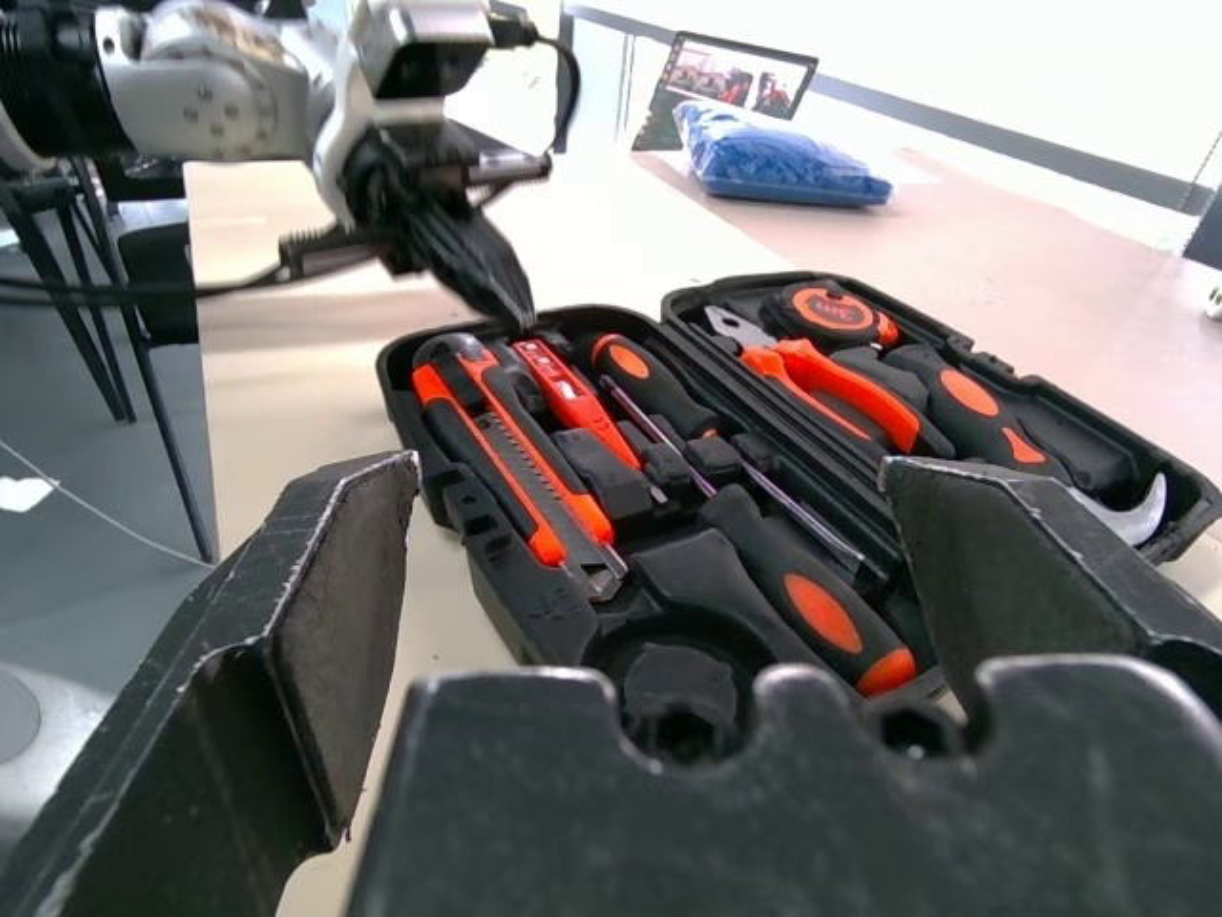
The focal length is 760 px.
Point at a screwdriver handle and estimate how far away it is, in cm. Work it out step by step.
Pixel: (816, 602)
Edge pixels: (711, 497), (898, 685)
Size in pixels = sqrt((898 - 711)^2 + (685 - 497)^2) = 265 px
Real size ≈ 9.0 cm
Depth = focal length * real size / size in pixels = 760 * 9.0 / 265 = 25.8 cm
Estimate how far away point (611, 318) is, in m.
0.386
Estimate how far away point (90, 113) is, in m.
0.303
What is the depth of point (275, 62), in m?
0.302
